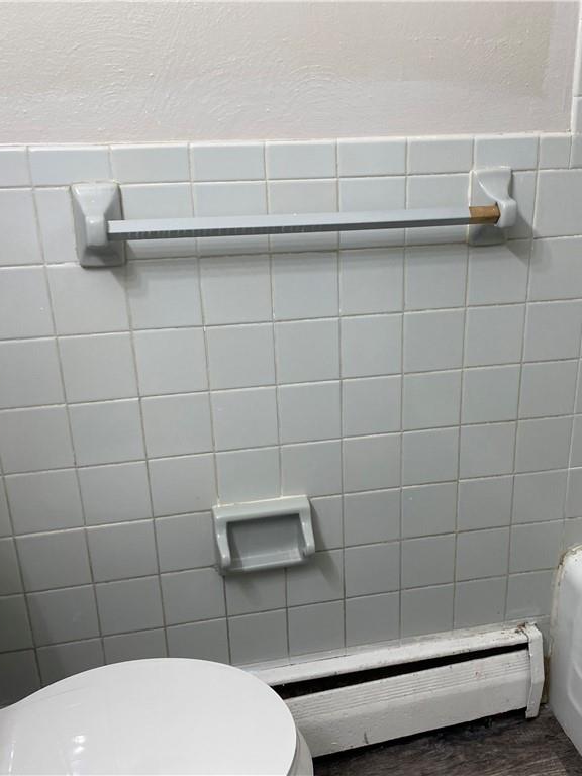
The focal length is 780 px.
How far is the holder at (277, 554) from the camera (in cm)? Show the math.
Edge pixels: (215, 540), (314, 528)
Physical span ≈ 17.3 cm
Apparent span = sqrt((314 - 215)^2 + (540 - 528)^2) = 100 px
Distance from the camera = focal length * physical span / apparent span = 780 * 17.3 / 100 = 134.9 cm
